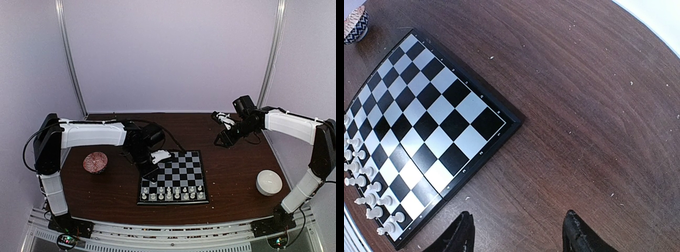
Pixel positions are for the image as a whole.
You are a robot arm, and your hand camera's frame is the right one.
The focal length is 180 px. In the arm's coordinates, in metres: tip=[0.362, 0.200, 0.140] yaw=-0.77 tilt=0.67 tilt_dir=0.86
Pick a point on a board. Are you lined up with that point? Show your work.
Board: at (423, 121)
Going straight down, the gripper lands at: (522, 192)
Offset right in the picture ≈ -0.134 m
Offset up in the picture ≈ 0.094 m
Picture right, in the arm's axes = (cos(yaw), sin(yaw)) = (cos(-0.77), sin(-0.77)) = (0.718, -0.696)
Picture up, in the arm's axes = (-sin(yaw), cos(yaw)) = (0.696, 0.718)
Move = offset right × picture right + offset up × picture up = -0.134 × (0.718, -0.696) + 0.094 × (0.696, 0.718) = (-0.031, 0.161) m
Target = tip + move = (0.362, 0.200) + (-0.031, 0.161) = (0.331, 0.361) m
Length of the move = √((-0.031)² + 0.161²) = 0.164 m
Lined up (within 0.02 m)? 0.164 ≥ 0.02, so no
